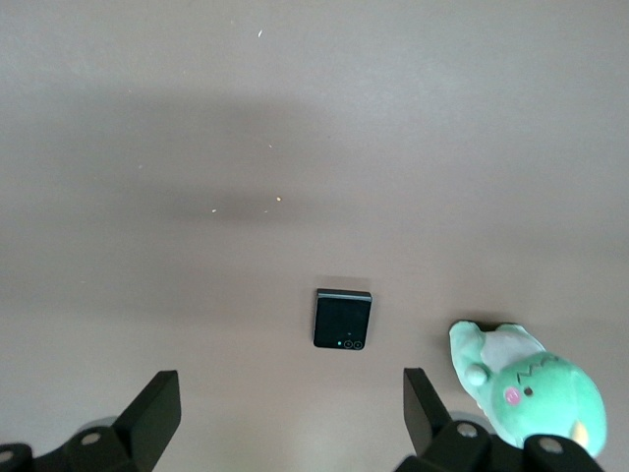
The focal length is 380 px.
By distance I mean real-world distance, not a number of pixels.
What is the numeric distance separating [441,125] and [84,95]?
1.319ft

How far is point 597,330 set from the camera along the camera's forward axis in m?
0.522

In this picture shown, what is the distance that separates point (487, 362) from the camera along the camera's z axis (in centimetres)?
44.4

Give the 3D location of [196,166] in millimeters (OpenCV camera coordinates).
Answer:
(-142, -83, 446)

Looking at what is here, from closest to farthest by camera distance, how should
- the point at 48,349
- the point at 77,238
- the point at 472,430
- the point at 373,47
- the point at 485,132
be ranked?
the point at 472,430
the point at 373,47
the point at 485,132
the point at 77,238
the point at 48,349

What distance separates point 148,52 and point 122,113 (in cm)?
7.4

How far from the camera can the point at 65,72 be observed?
411 mm

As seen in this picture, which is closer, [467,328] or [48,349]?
[467,328]

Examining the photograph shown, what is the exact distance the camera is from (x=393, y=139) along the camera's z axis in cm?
43.5

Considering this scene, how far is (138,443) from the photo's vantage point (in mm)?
115

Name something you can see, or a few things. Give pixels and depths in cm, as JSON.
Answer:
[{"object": "mint-green plush toy", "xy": [525, 384], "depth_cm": 37.8}]

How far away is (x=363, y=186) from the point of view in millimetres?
454

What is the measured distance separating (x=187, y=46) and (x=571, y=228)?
501mm

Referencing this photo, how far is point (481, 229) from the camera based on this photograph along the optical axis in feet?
1.551

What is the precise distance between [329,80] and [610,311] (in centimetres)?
48.2

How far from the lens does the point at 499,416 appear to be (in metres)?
0.397

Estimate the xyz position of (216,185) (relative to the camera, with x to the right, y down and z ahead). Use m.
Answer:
(-0.119, -0.062, 0.454)

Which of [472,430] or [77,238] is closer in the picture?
[472,430]
